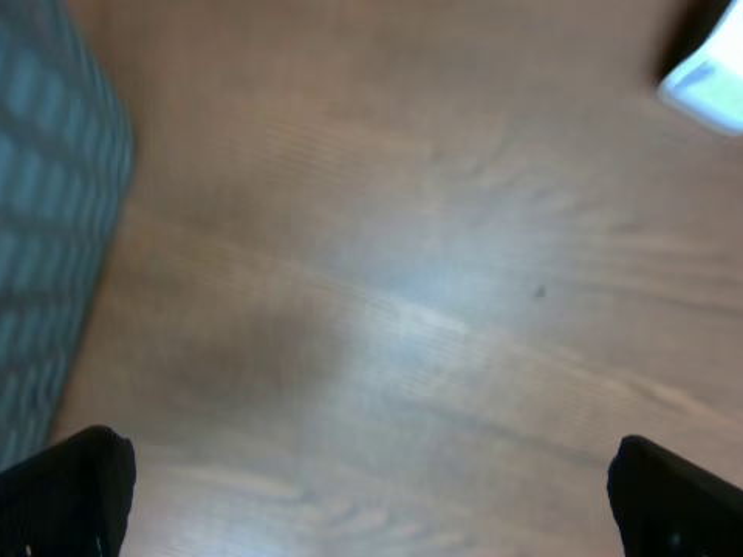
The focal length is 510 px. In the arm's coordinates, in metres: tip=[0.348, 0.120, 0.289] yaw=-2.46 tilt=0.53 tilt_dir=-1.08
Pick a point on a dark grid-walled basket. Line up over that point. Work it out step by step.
Dark grid-walled basket: at (2, 126)
Spot straight below the gripper: (321, 345)
Gap right in the image ~ -0.130 m
Gap up in the image ~ 0.098 m
Image right, in the arm's axes = (cos(yaw), sin(yaw)) = (cos(-2.46), sin(-2.46)) = (-0.777, -0.630)
Image up, in the arm's axes = (-sin(yaw), cos(yaw)) = (0.630, -0.777)
Move = gap right * image right + gap up * image up = -0.130 * (-0.777, -0.630) + 0.098 * (0.630, -0.777) = (0.163, 0.006) m
New position = tip + move = (0.348, 0.120) + (0.163, 0.006) = (0.511, 0.126) m
Length of the move = sqrt(0.163**2 + 0.006**2) = 0.163 m
Lined up already (within 0.02 m)? 0.163 >= 0.02, so no
